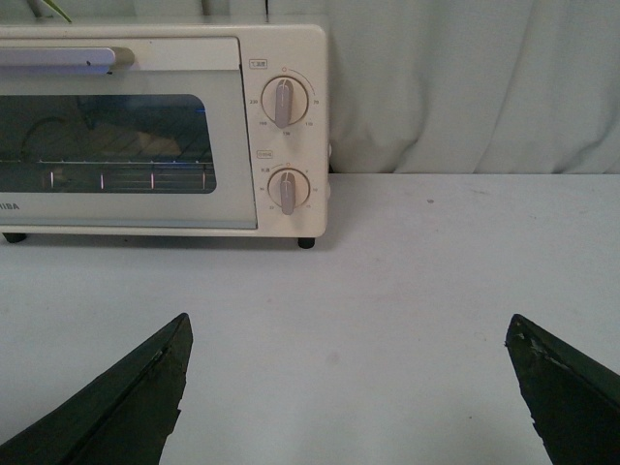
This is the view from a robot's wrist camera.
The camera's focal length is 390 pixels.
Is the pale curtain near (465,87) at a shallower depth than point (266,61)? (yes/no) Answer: No.
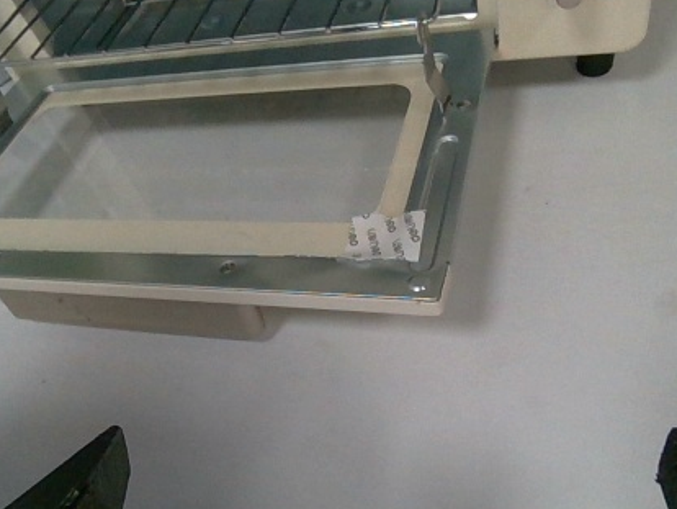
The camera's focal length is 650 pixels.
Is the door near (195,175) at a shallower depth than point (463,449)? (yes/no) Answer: No.
